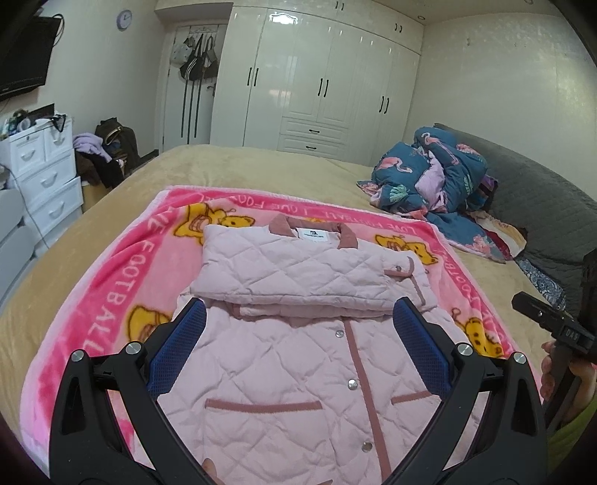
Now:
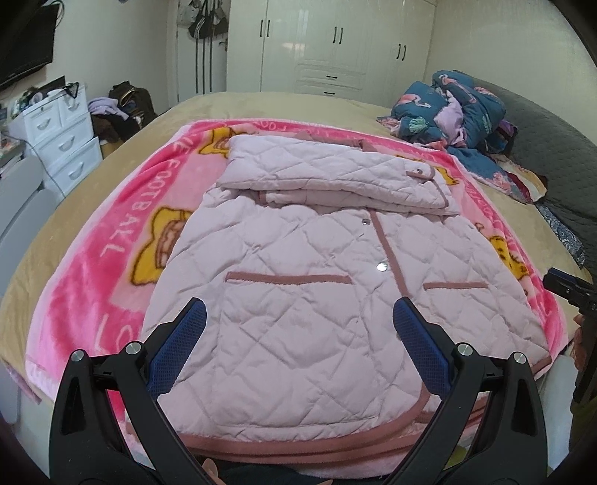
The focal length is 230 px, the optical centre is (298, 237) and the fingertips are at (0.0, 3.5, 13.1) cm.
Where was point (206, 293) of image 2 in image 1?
[189, 419]
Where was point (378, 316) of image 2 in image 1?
[345, 438]
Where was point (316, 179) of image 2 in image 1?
[290, 295]
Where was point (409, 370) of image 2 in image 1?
[371, 475]
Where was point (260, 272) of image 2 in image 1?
[236, 401]
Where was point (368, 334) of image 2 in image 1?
[335, 453]
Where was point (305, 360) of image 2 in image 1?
[280, 477]
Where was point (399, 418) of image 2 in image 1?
out of view
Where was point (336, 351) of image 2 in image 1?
[306, 470]
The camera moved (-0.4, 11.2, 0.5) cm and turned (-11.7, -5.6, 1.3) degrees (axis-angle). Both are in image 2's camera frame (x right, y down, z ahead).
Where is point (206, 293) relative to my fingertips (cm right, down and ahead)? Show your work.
In image 1: (189, 419)
Lens distortion: too large to triangulate
Estimated depth ≈ 22.7 cm
Right of the camera ≈ -9.7 cm
Down from the camera ≈ 5.9 cm
Offset = (right, down, depth) − fingertips = (-9.7, 5.9, 22.7) − (0.0, 3.5, 13.1) = (-9.7, 2.4, 9.6) cm
Would the fingertips close on that exact spot? no
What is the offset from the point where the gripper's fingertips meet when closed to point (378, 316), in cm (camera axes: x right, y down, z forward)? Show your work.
In image 1: (345, 438)
Lens distortion: too large to triangulate
Estimated depth ≈ 23.1 cm
Right of the camera ≈ 8.8 cm
Down from the camera ≈ 8.7 cm
Offset = (right, down, depth) − fingertips = (8.8, 8.7, 23.1) − (0.0, 3.5, 13.1) = (8.8, 5.2, 10.0) cm
Would the fingertips close on that exact spot? no
